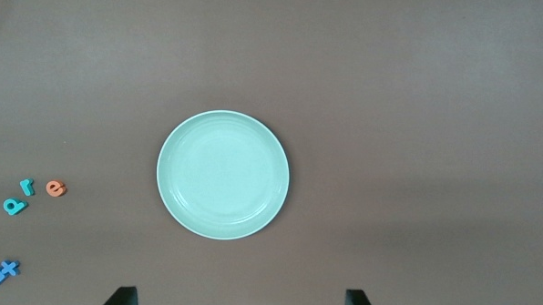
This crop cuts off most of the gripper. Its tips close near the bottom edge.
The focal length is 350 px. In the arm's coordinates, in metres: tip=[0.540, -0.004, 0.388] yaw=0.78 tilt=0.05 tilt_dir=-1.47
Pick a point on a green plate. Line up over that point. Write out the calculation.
Green plate: pixel (222, 167)
Where the gripper would land: (267, 168)
Error right in the picture: about -0.069 m
Error up in the picture: about 0.002 m
Picture right, in the arm's axes = (cos(yaw), sin(yaw)) = (cos(0.78), sin(0.78)) = (0.711, 0.703)
Picture up, in the arm's axes = (-sin(yaw), cos(yaw)) = (-0.703, 0.711)
Move = error right * picture right + error up * picture up = -0.069 * (0.711, 0.703) + 0.002 * (-0.703, 0.711) = (-0.050, -0.047) m
Goal = tip + move = (0.540, -0.004) + (-0.050, -0.047) = (0.490, -0.051) m
Length of the move = sqrt((-0.050)^2 + (-0.047)^2) = 0.069 m
Lined up before moving (within 0.02 m)? 0.069 >= 0.02, so no
